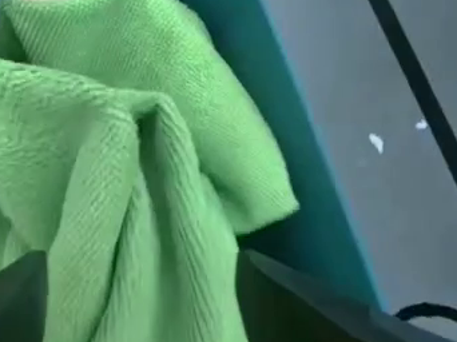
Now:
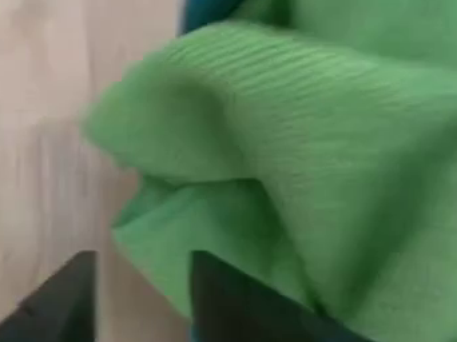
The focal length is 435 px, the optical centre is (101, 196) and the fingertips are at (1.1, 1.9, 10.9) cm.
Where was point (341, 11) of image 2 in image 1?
[49, 37]
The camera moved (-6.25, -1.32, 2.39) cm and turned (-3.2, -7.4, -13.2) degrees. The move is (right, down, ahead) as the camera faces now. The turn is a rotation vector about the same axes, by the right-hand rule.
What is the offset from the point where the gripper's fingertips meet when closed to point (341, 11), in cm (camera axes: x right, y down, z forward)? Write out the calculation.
In image 1: (49, 37)
Lens distortion: small
Without the rotation = (49, 37) rotated by (3.2, 7.4, 13.2) degrees = (146, 8)
Shift in x = 146 − 341 = -195 px
Pixels from centre = 146 − 101 = 45 px
Depth = (focal length × move right − pixels from centre × move ahead) ÷ shift = (435 × (-6.25) − 45 × 2.39) ÷ (-195) = (-2718.75 − 107.55) ÷ (-195) = -2826.3 ÷ (-195) = 14.5 cm
Right of the camera ≈ 8.1 cm
Down from the camera ≈ -6.3 cm
Offset = (right, down, depth) − fingertips = (8.1, -6.3, 14.5) − (1.1, 1.9, 10.9) = (7.0, -8.2, 3.6) cm
Between the fingers? no
